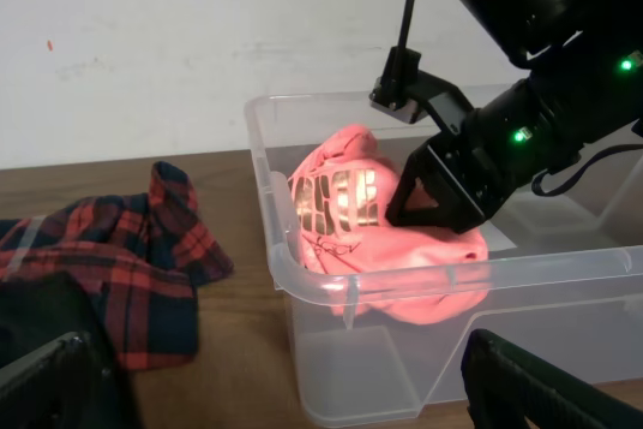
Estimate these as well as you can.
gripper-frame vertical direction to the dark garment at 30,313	Down
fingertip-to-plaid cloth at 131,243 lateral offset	Left by 11.9 cm
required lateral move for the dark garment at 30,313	Left
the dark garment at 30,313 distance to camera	25.0 cm
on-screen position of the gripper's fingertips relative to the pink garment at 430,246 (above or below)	Below
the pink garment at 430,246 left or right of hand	Right
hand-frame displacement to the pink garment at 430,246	Right by 11.2 cm, then down by 6.8 cm, then forward by 16.3 cm
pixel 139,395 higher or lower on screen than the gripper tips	Lower
